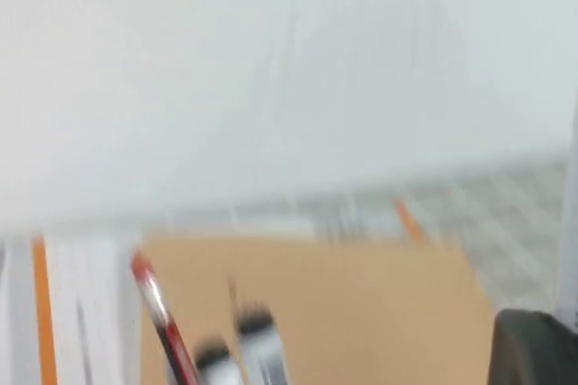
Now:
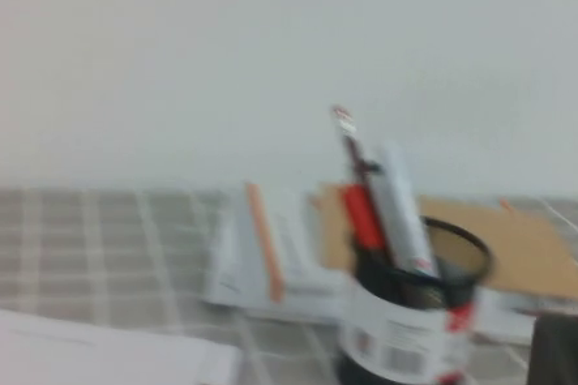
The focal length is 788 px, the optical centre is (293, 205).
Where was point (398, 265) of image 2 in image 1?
out of view
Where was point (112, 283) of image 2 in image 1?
out of view
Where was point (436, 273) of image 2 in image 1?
out of view
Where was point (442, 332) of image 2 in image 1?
out of view
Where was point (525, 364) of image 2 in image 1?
on the gripper
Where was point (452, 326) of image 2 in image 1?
out of view
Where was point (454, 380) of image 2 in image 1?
out of view
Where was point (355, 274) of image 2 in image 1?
out of view
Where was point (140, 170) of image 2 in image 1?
out of view
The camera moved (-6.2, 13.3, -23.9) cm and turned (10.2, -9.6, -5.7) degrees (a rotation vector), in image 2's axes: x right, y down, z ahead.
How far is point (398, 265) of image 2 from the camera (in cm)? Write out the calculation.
In image 1: out of view, so can't triangulate
Depth ≈ 47.7 cm
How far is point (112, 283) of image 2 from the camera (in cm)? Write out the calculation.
In image 1: out of view, so can't triangulate
Depth ≈ 60.2 cm
